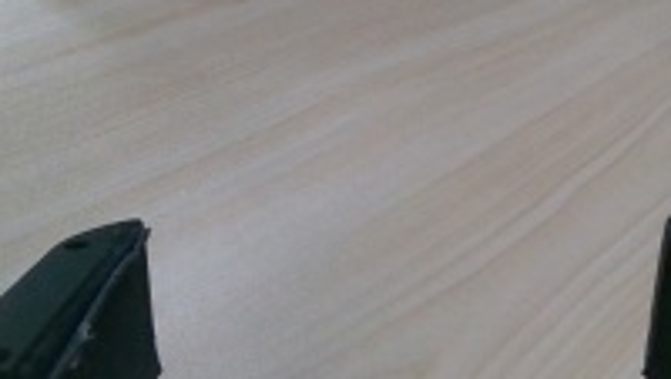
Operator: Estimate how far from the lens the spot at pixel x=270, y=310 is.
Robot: Its depth is about 6.6 in.
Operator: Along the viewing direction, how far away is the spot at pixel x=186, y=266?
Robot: The camera is 6.6 in from the spot at pixel x=186, y=266.
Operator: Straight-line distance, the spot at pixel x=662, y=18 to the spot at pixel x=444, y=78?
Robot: My estimate is 4.8 in.
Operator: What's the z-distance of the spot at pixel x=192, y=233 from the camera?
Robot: That's 6.8 in.
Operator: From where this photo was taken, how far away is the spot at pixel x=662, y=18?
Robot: Approximately 11.8 in.
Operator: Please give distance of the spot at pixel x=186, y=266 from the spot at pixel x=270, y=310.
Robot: ~0.9 in
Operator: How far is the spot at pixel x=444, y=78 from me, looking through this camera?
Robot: Depth: 9.2 in.
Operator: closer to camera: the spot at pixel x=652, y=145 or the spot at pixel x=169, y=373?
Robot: The spot at pixel x=169, y=373.
